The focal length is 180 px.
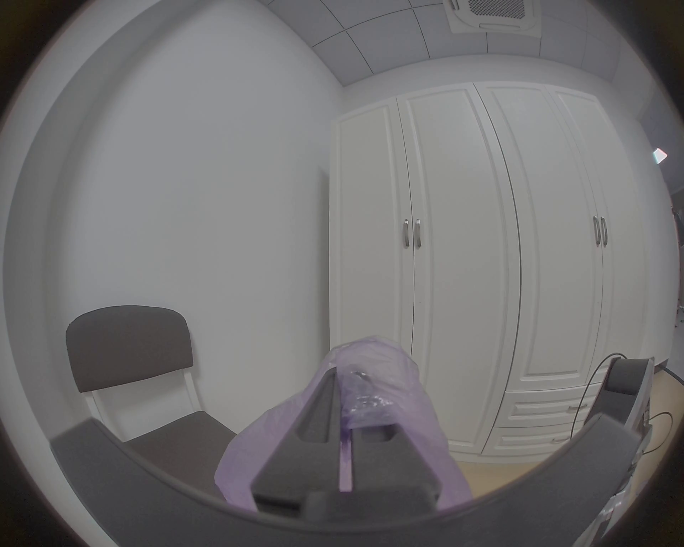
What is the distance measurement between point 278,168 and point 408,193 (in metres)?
0.647

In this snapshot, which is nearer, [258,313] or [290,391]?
[258,313]

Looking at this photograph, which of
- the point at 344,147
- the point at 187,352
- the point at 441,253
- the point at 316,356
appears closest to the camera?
the point at 187,352

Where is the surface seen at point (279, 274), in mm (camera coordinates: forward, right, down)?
(877, -303, 0)

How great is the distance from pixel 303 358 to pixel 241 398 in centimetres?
43.0

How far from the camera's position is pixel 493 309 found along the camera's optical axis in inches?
20.99

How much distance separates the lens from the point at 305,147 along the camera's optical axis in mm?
959

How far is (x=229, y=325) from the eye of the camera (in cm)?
64.1

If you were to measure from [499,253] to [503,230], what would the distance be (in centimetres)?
8.3

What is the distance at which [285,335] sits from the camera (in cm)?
90.2

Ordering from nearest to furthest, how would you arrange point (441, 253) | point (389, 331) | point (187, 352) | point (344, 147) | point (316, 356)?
1. point (187, 352)
2. point (441, 253)
3. point (389, 331)
4. point (344, 147)
5. point (316, 356)

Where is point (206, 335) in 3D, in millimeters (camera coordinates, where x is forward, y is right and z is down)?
(556, -490, 222)

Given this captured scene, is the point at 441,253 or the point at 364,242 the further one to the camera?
the point at 364,242

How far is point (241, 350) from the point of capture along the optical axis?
679 millimetres

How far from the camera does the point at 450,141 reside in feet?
1.895

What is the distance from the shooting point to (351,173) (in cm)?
81.5

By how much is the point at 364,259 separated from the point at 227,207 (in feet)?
1.992

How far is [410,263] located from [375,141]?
604 mm

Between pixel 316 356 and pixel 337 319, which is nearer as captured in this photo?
pixel 337 319

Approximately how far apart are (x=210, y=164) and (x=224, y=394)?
907 mm

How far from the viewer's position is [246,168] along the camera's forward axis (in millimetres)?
678

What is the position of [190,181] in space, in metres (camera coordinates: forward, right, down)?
(0.487, -0.531, -0.328)

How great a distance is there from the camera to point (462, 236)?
58.8cm
